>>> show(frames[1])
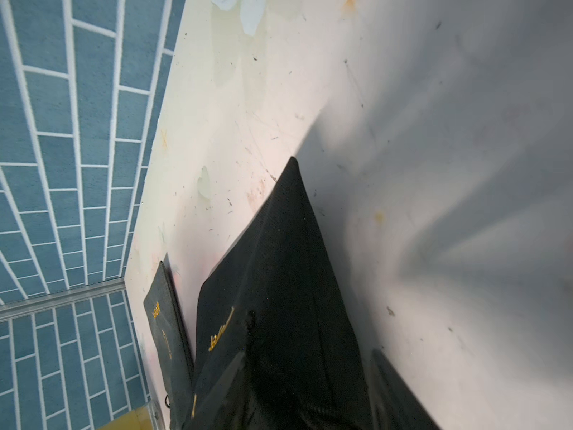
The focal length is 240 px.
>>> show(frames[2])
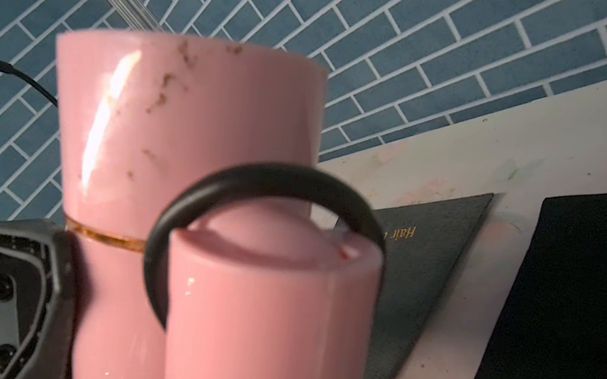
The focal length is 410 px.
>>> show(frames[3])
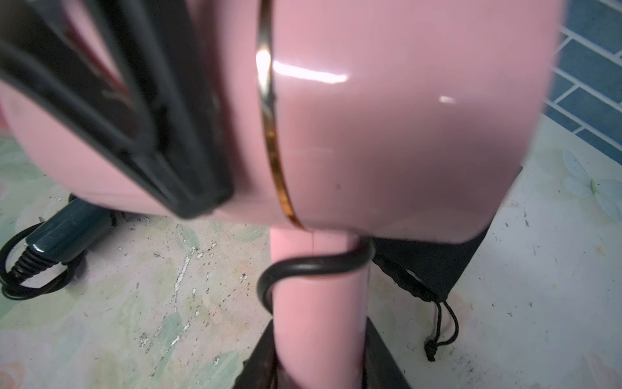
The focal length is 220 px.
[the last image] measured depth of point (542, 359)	0.235 m
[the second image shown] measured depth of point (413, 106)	0.653 m
